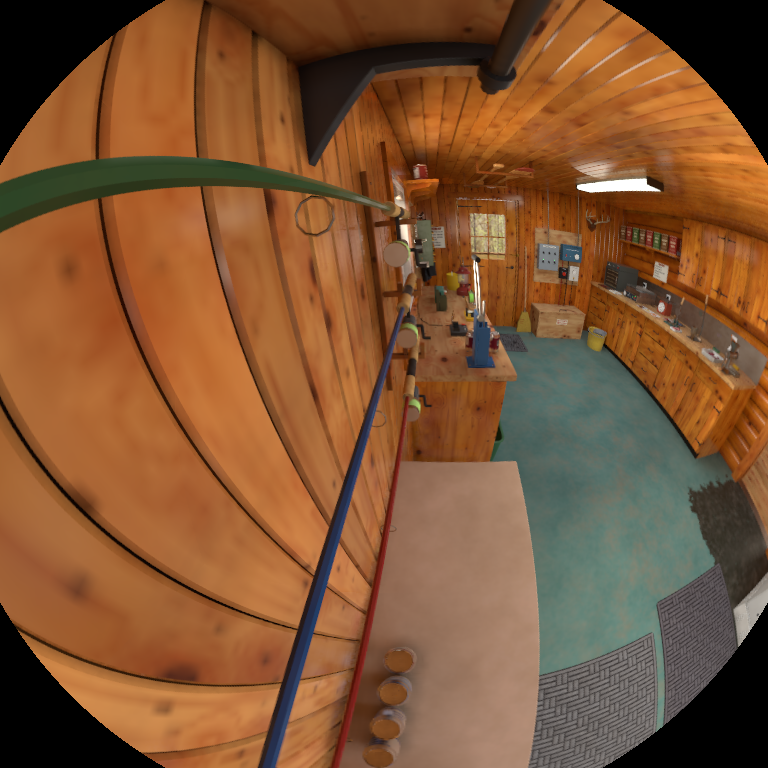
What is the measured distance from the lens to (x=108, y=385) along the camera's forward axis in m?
0.078

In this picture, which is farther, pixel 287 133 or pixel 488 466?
pixel 488 466

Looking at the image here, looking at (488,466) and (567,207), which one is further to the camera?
(567,207)

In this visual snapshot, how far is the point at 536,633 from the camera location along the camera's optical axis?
0.365 m

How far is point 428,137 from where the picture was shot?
1.143 metres

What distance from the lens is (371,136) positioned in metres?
0.560

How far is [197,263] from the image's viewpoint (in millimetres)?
130

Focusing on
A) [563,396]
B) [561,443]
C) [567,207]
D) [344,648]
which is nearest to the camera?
[344,648]

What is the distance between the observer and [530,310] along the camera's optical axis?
376.4 centimetres

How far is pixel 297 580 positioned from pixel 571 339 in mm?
4570

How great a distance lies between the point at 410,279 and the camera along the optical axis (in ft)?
2.074

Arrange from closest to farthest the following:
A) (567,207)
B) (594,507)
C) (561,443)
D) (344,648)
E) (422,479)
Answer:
(344,648), (422,479), (594,507), (561,443), (567,207)

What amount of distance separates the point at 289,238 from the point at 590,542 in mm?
2105

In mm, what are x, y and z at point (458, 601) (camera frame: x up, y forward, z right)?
(-547, 495, 187)

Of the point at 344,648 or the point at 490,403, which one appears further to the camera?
the point at 490,403

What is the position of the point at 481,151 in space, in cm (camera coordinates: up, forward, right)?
(175.3, 136.9, 73.5)

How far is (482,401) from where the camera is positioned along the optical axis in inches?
55.57

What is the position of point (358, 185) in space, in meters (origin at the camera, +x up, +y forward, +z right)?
(0.432, 0.466, -0.055)

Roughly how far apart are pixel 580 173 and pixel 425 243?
1.721m

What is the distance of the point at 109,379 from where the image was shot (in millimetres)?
78

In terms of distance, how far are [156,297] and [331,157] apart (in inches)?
15.12

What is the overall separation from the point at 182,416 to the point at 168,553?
0.086 m

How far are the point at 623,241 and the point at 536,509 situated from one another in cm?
414.8
